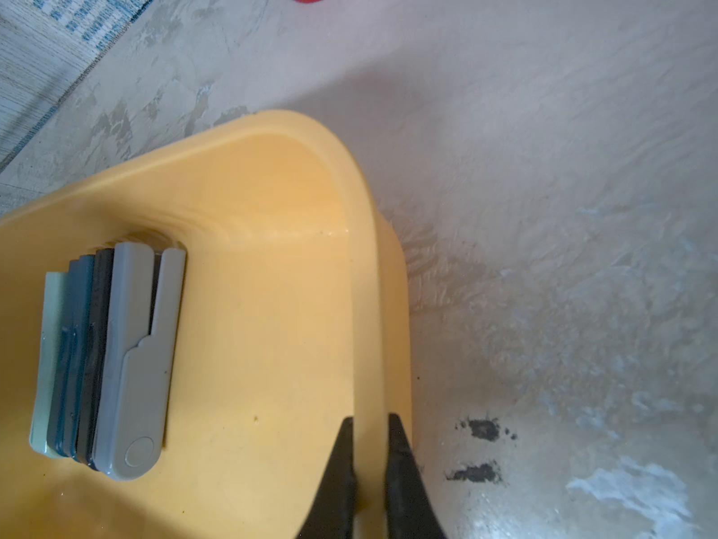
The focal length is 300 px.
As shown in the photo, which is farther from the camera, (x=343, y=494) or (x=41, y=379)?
(x=41, y=379)

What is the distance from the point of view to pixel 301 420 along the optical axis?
16.5cm

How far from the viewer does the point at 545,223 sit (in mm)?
125

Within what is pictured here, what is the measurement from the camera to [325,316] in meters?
0.163

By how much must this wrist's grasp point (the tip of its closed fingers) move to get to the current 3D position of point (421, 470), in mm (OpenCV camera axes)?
(25, 37, 44)

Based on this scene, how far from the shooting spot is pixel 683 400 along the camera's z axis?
10.0cm

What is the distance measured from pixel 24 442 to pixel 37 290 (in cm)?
11.8

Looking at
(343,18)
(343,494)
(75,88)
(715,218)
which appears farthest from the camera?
(75,88)

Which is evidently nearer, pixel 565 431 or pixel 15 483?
pixel 565 431

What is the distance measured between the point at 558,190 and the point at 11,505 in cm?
43.6

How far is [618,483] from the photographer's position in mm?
106

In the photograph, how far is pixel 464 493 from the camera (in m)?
0.130

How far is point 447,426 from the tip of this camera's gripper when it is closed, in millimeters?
56

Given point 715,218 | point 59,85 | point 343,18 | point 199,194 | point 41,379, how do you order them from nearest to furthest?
point 715,218
point 199,194
point 343,18
point 41,379
point 59,85

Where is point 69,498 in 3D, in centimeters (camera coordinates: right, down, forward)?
(-24.3, 17.9, 26.3)

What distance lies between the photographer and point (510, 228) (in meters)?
0.131

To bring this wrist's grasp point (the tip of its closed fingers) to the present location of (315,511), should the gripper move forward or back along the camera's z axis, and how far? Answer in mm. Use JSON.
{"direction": "back", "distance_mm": 33}

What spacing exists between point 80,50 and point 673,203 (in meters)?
0.584

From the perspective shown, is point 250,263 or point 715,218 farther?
point 250,263

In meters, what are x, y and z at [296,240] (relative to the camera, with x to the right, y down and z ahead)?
(-0.036, -0.016, 0.178)

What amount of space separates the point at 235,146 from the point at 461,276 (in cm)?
10.9

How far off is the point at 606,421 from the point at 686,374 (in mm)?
30

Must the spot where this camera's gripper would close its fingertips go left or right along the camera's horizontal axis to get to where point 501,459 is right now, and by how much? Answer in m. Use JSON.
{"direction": "right", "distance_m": 0.056}

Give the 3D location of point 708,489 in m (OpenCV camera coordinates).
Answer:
(0.114, 0.067, 0.095)

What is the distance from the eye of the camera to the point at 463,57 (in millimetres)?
149

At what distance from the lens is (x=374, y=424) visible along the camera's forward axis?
7.7 cm

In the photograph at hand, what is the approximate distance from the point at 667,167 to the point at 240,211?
7.62 inches
